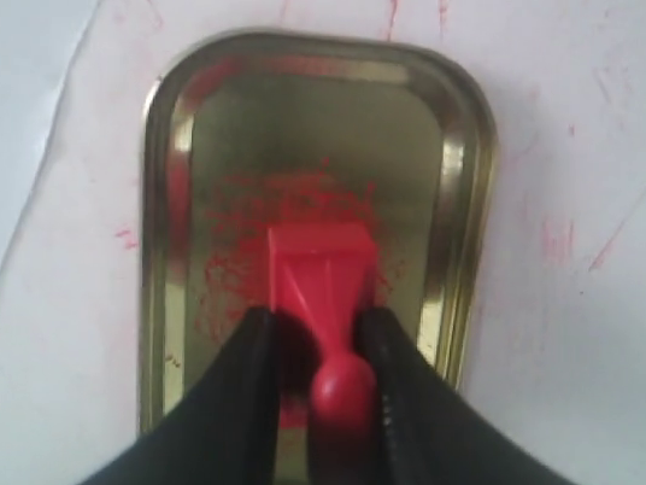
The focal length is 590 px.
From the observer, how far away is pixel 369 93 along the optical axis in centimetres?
14.7

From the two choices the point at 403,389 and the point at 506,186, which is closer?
the point at 403,389

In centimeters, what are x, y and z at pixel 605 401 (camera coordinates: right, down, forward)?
(8.3, 4.6, 17.8)

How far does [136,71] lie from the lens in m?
0.142

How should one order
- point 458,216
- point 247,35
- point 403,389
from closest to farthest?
point 403,389, point 247,35, point 458,216

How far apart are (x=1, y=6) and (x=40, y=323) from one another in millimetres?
79

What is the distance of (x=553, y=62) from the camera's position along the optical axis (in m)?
0.150

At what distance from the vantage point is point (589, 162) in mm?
158

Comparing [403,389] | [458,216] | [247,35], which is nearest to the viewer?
[403,389]

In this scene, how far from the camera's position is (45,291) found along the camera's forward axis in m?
0.155

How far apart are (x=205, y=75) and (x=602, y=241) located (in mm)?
114

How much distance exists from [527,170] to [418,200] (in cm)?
3.0

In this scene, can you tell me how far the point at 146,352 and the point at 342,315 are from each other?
0.250 ft

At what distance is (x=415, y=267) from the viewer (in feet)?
0.527

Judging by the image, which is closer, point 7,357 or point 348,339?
point 348,339

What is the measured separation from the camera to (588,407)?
178 millimetres

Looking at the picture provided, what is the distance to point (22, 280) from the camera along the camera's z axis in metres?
0.154

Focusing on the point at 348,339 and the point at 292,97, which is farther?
the point at 292,97

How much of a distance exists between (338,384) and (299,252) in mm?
28

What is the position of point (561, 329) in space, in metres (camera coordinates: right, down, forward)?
(0.067, 0.025, 0.170)

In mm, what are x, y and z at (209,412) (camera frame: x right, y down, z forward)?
(-15, 22, 79)

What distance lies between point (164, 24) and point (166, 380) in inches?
3.62

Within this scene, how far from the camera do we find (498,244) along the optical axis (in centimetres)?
16.2
